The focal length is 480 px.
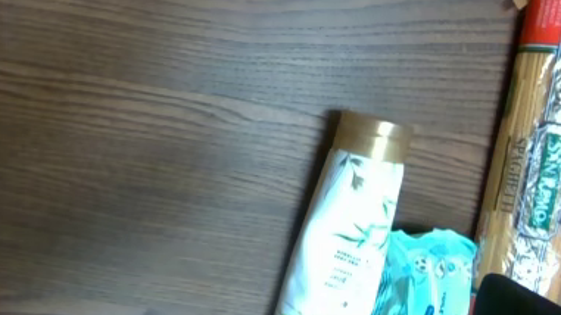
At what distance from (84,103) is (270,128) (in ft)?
0.434

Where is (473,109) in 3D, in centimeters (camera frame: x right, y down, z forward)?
(14.1, -3.6, 37.5)

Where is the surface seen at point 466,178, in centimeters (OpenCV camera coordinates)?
(13.7, 1.5, 38.1)

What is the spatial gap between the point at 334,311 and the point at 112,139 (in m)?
0.194

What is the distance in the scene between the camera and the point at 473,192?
1.259 ft

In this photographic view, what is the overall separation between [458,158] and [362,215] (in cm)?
10.3

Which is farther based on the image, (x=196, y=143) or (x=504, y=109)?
(x=504, y=109)

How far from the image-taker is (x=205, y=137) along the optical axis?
0.337m

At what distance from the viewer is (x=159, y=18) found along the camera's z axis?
32.0 cm

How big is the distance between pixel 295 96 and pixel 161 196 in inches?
4.72

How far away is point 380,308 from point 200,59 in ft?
0.712

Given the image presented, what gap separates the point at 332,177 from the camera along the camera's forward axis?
1.076 ft

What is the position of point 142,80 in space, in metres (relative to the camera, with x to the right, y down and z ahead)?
(-0.097, -0.054, 0.323)

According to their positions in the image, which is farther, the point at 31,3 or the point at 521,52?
the point at 521,52

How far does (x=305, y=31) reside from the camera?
342 mm

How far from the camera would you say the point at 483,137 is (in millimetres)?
380

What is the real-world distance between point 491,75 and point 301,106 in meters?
0.144

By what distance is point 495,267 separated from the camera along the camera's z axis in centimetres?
36.8

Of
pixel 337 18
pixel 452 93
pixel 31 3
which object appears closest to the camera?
pixel 31 3

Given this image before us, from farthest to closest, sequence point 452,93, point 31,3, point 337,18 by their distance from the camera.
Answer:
1. point 452,93
2. point 337,18
3. point 31,3

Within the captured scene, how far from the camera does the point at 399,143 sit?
0.325 meters

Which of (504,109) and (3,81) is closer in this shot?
(3,81)

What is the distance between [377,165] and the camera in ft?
1.052
